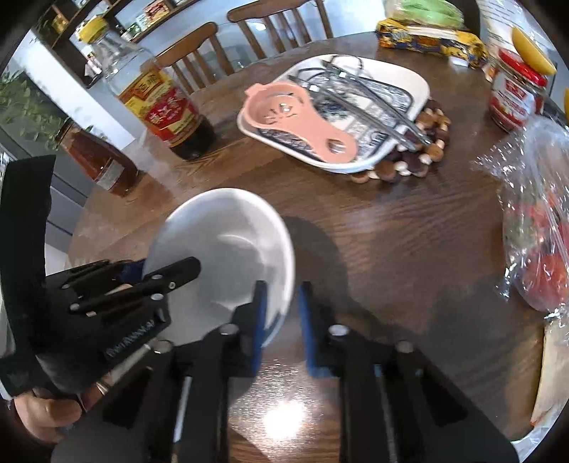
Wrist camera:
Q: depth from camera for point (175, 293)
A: 14.8 cm, roughly.
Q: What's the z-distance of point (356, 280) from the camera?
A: It's about 13.9 cm away.
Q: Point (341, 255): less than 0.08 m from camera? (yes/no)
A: No.
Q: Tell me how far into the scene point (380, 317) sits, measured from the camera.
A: The camera is 12.4 cm from point (380, 317).
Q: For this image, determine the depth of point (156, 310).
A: 9.5 cm from the camera.
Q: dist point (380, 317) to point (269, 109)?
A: Roughly 18.4 cm.
